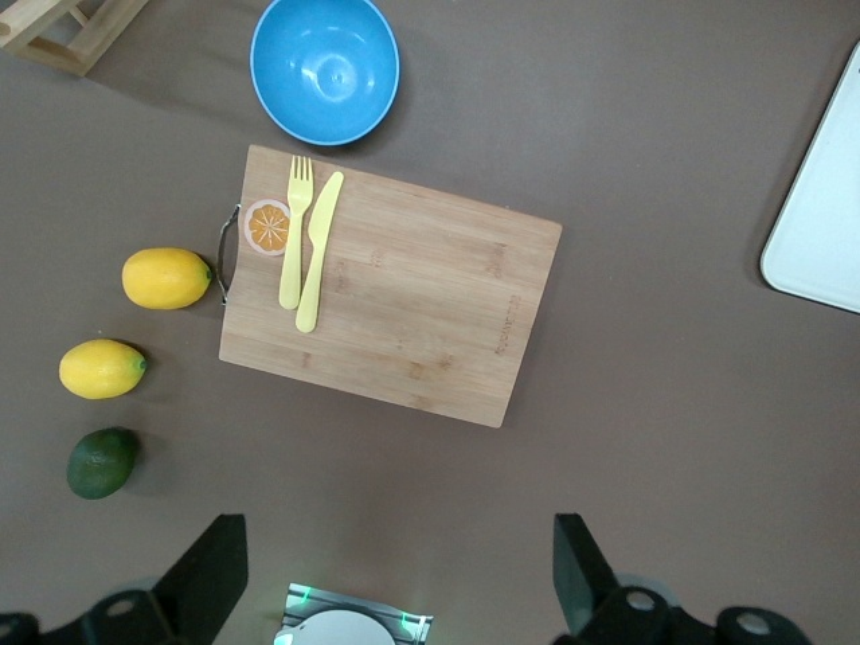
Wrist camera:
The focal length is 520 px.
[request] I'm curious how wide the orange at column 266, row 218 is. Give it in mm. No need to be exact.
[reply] 47
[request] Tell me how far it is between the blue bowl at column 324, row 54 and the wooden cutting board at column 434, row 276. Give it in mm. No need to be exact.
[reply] 241
